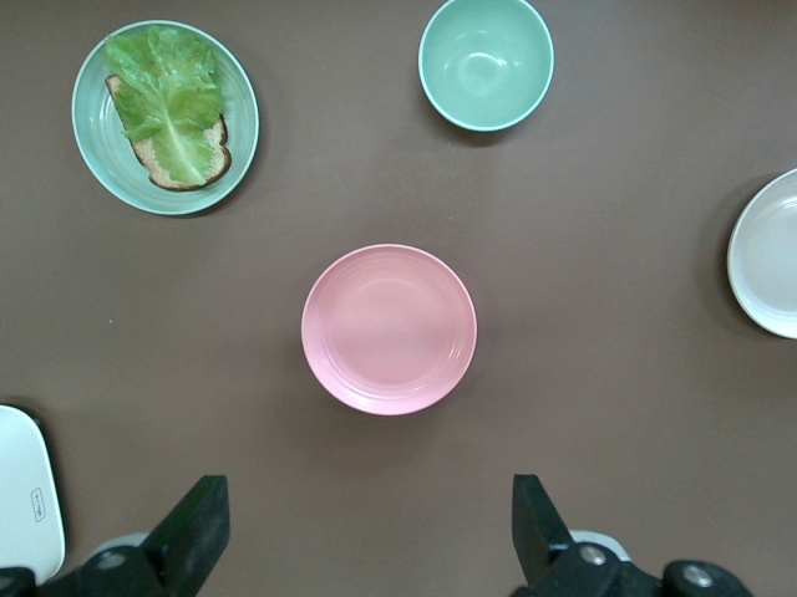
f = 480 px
By how much should the gripper move forward to bring its tips level with the pink plate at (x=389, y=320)? Answer in centimeters. 40.6cm.
